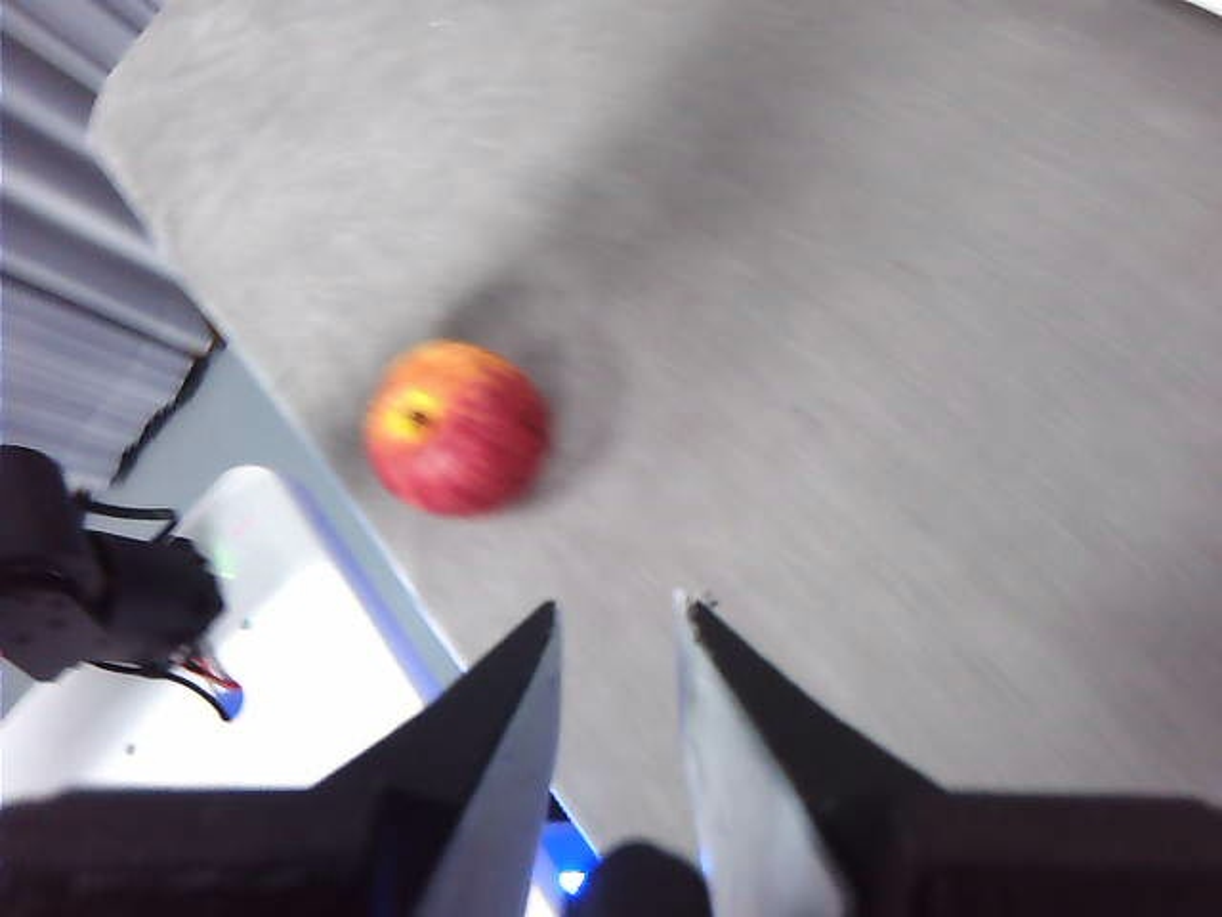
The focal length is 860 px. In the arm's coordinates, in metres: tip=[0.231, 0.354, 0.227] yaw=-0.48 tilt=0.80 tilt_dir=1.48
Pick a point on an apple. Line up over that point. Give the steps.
Apple: at (455, 421)
Spot straight below the gripper: (828, 711)
Offset right in the picture ≈ -0.124 m
Offset up in the picture ≈ 0.104 m
Picture right, in the arm's axes = (cos(yaw), sin(yaw)) = (cos(-0.48), sin(-0.48)) = (0.887, -0.462)
Picture up, in the arm's axes = (-sin(yaw), cos(yaw)) = (0.462, 0.887)
Move = offset right · picture right + offset up · picture up = -0.124 · (0.887, -0.462) + 0.104 · (0.462, 0.887) = (-0.062, 0.150) m
Target = tip + move = (0.231, 0.354) + (-0.062, 0.150) = (0.169, 0.504) m
Distance to move = √((-0.062)² + 0.150²) = 0.162 m
Lined up to begin with (within 0.02 m)? 0.162 ≥ 0.02, so no
